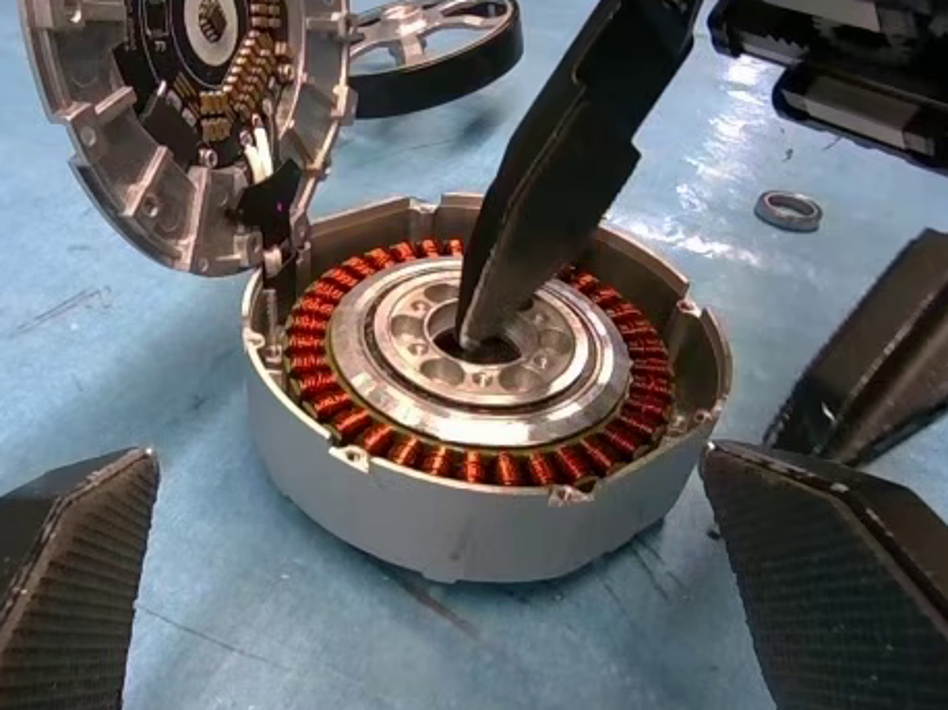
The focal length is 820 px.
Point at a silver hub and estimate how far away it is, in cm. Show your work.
Location: (551, 379)
Opposite edges: (333, 325), (624, 388)
Apparent size = √((624 − 333)² + (388 − 325)²) = 298 px
Actual size ≈ 5.7 cm
Distance from the camera = focal length × actual size / apparent size = 820 × 5.7 / 298 = 15.7 cm
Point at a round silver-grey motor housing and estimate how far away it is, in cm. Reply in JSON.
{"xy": [439, 526], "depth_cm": 13.2}
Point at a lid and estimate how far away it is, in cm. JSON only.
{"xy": [187, 17], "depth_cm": 13.6}
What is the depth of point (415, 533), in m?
0.135
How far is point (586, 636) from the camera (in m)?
0.140
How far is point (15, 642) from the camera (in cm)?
6.6
